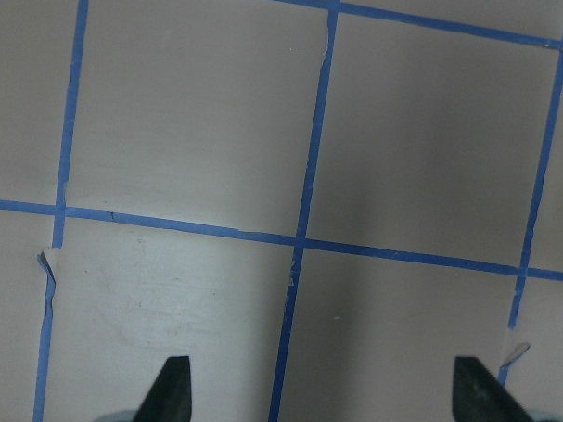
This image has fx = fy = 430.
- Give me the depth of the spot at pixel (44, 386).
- about 443 millimeters
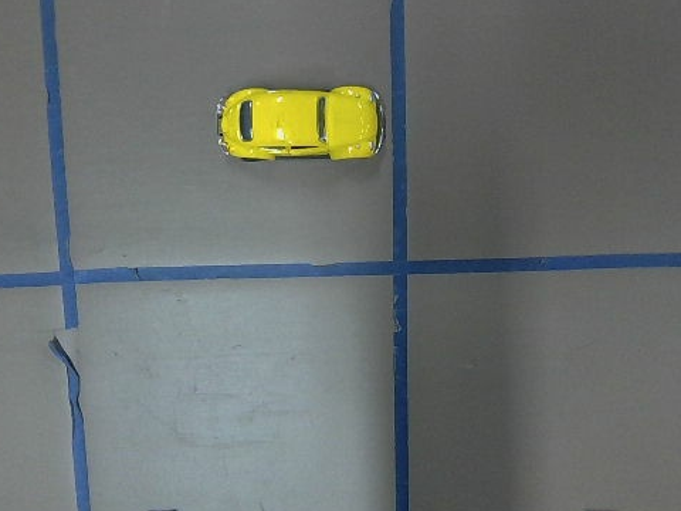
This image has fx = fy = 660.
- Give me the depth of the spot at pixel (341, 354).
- about 479 millimeters
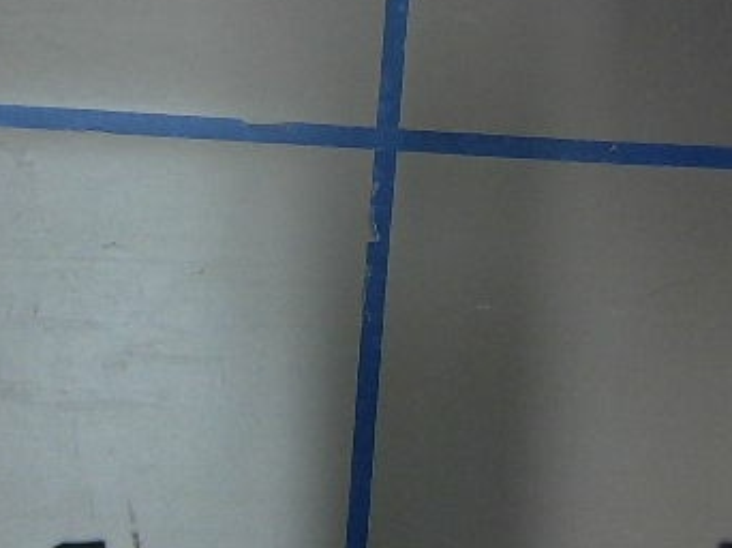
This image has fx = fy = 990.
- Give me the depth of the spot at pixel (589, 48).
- about 439 millimeters
